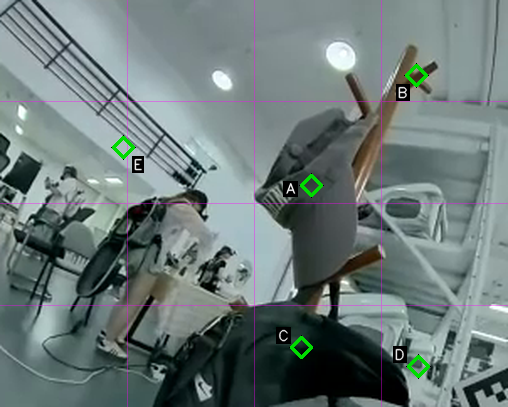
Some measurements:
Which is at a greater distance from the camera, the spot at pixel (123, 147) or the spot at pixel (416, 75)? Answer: spot at pixel (123, 147)
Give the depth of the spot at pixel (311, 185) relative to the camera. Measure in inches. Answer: 10.9
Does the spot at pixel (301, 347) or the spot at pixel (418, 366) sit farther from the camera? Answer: spot at pixel (418, 366)
